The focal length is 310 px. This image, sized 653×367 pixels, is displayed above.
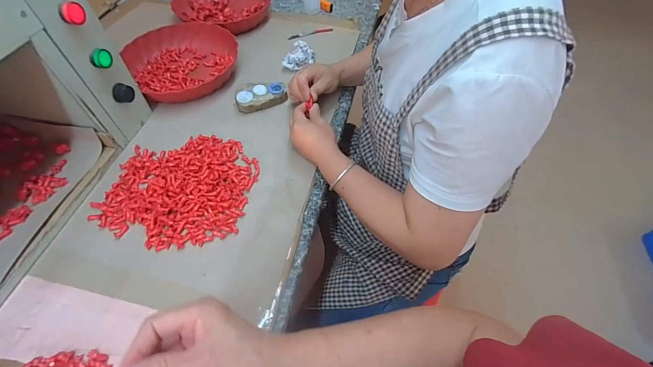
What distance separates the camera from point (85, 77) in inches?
18.10

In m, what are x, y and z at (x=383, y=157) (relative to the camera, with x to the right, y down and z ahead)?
(0.090, -0.042, 0.483)

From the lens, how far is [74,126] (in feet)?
1.73

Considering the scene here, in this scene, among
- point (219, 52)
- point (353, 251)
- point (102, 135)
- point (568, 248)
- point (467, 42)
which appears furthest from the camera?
point (568, 248)

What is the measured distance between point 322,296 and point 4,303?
496 millimetres

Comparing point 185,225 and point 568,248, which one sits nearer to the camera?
point 185,225

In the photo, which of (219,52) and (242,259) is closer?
(242,259)

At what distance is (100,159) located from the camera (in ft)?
1.69

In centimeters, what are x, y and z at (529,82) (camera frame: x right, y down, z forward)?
(18.7, -9.3, 28.2)

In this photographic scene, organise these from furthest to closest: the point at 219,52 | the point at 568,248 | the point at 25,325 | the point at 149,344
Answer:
the point at 568,248 > the point at 219,52 > the point at 25,325 > the point at 149,344

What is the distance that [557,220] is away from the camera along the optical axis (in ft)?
5.06

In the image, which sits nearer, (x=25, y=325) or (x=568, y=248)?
(x=25, y=325)

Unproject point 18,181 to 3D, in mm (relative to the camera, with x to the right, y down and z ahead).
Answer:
(-491, -3, 487)

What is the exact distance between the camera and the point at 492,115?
0.29m

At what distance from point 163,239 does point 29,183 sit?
24.3 centimetres

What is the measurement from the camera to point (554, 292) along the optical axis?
140.3cm

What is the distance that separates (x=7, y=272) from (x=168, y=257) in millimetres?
205

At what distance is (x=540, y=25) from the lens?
275 millimetres

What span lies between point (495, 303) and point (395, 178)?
1.54m

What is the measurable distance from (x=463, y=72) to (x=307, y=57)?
1.518 ft

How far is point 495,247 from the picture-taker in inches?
66.51

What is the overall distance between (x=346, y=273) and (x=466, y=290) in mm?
1375

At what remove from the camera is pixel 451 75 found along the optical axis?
0.972ft
